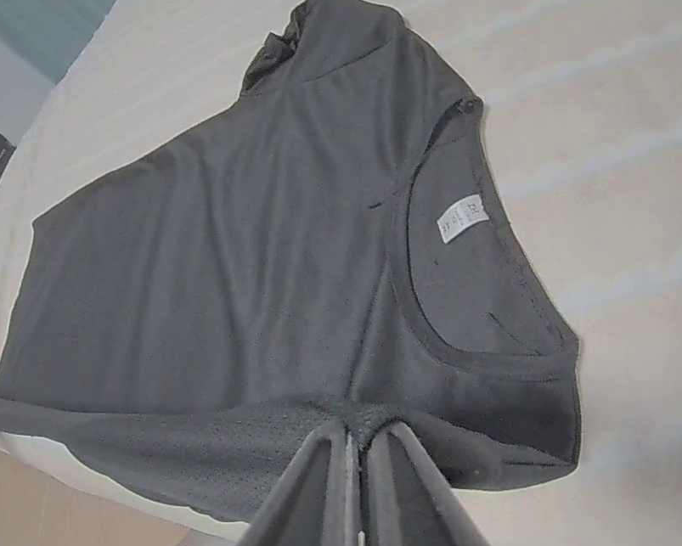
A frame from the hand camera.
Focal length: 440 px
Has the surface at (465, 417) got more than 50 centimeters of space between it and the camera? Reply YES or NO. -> NO.
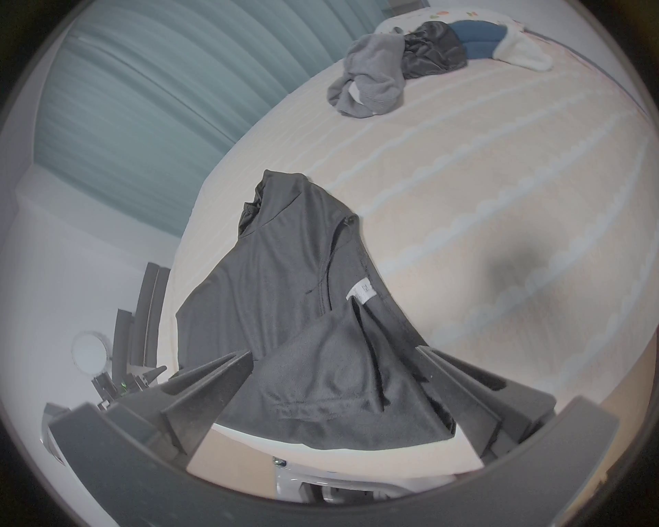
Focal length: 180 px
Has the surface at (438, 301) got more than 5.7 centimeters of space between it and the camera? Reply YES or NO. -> YES.
